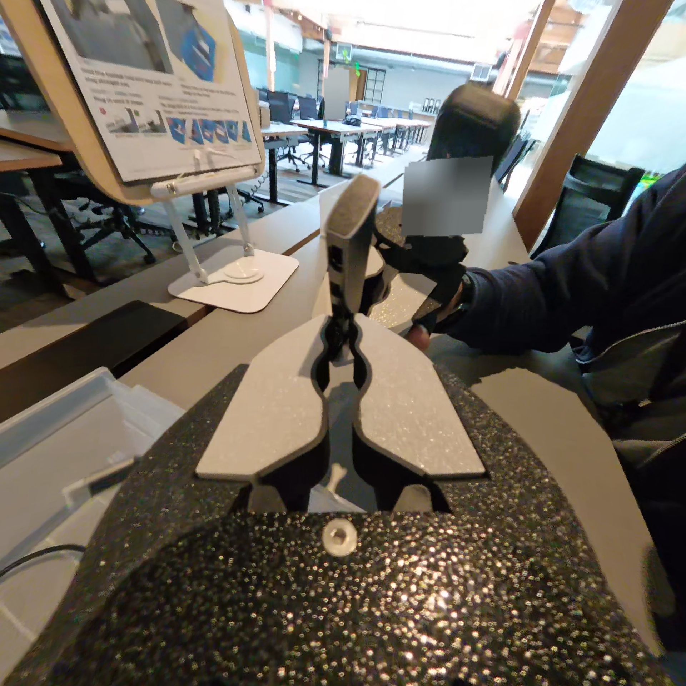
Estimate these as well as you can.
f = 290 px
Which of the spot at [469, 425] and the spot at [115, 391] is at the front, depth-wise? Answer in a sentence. That's the spot at [469, 425].
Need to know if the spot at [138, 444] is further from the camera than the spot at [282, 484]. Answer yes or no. Yes.
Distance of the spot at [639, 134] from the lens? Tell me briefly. About 2.910 m from the camera.
